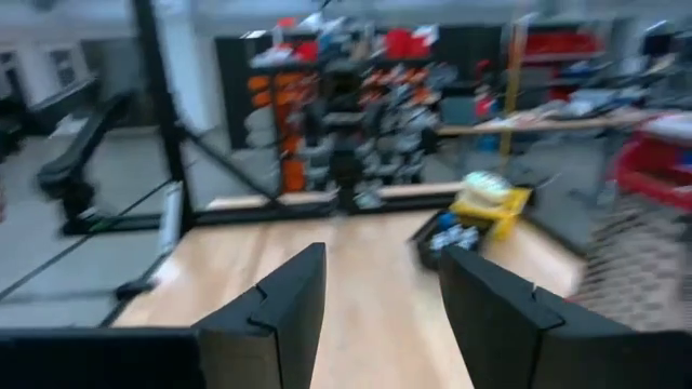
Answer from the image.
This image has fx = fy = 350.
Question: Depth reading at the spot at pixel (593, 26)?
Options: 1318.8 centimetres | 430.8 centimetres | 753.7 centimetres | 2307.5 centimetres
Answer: 430.8 centimetres

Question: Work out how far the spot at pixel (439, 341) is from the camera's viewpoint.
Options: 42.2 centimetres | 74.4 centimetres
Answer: 42.2 centimetres

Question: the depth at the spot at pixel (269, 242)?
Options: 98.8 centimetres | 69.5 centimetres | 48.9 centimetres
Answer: 69.5 centimetres

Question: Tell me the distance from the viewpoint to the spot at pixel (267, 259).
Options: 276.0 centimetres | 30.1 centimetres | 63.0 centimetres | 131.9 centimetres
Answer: 63.0 centimetres

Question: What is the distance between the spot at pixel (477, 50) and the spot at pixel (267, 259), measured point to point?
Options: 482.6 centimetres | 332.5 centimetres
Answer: 482.6 centimetres

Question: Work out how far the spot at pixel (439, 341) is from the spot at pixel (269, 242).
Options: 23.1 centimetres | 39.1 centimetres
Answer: 39.1 centimetres

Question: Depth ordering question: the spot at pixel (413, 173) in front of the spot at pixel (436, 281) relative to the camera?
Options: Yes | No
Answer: No

